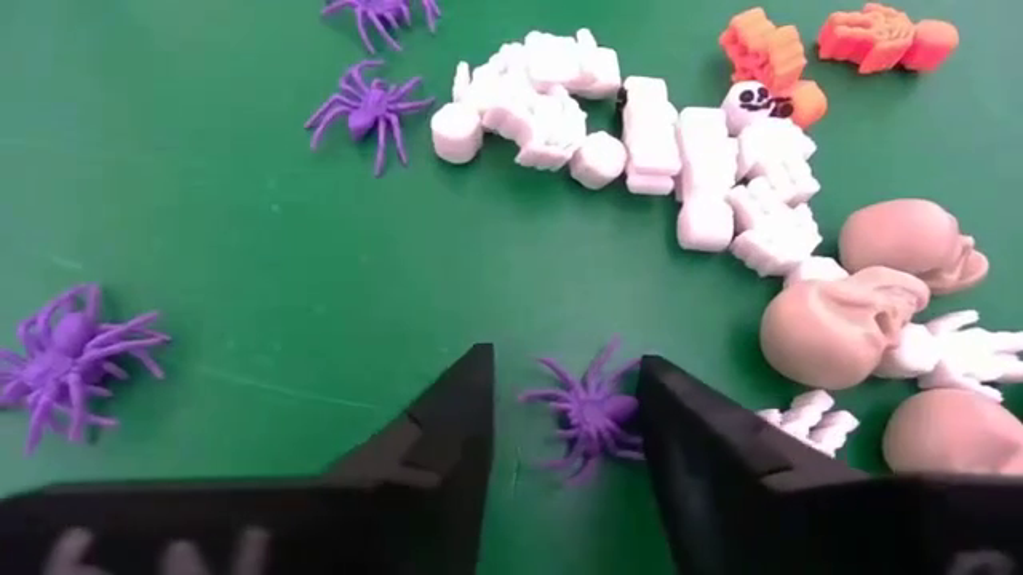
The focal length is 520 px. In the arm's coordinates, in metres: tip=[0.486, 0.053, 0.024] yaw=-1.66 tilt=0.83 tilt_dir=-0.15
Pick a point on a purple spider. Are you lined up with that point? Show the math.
Purple spider: at (589, 412)
Spot straight below the gripper: (561, 380)
Error right in the image: about 0.006 m
Error up in the image: about -0.007 m
Image right, in the arm's axes = (cos(yaw), sin(yaw)) = (cos(-1.66), sin(-1.66)) = (-0.089, -0.996)
Image up, in the arm's axes = (-sin(yaw), cos(yaw)) = (0.996, -0.089)
Move = error right * image right + error up * image up = 0.006 * (-0.089, -0.996) + (-0.007) * (0.996, -0.089) = (-0.008, -0.005) m
New position = tip + move = (0.486, 0.053) + (-0.008, -0.005) = (0.478, 0.048) m
Length of the move = sqrt((-0.008)^2 + (-0.005)^2) = 0.009 m
Lined up (within 0.02 m)? 0.009 < 0.02, so yes
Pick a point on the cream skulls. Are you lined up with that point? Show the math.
Cream skulls: at (839, 325)
Spot straight below the gripper: (561, 380)
Error right in the image: about 0.053 m
Error up in the image: about 0.007 m
Image right, in the arm's axes = (cos(yaw), sin(yaw)) = (cos(-1.66), sin(-1.66)) = (-0.089, -0.996)
Image up, in the arm's axes = (-sin(yaw), cos(yaw)) = (0.996, -0.089)
Move = error right * image right + error up * image up = 0.053 * (-0.089, -0.996) + 0.007 * (0.996, -0.089) = (0.002, -0.053) m
New position = tip + move = (0.486, 0.053) + (0.002, -0.053) = (0.488, 0.000) m
Length of the move = sqrt(0.002^2 + (-0.053)^2) = 0.053 m
Lined up (within 0.02 m)? 0.053 >= 0.02, so no
